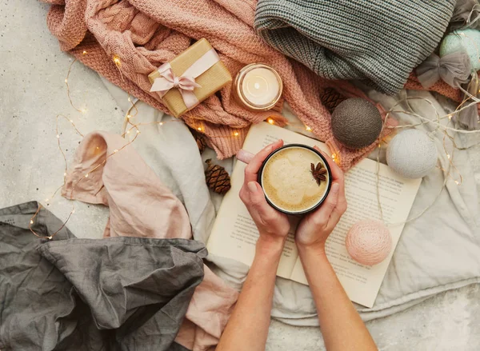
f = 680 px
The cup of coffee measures 84 mm across.
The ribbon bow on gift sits 830 mm from the camera.
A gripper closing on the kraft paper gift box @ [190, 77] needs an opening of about 86 mm.
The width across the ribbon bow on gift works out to 61 mm.
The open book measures 244 mm across.
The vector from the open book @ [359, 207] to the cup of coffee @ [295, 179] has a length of 129 mm.
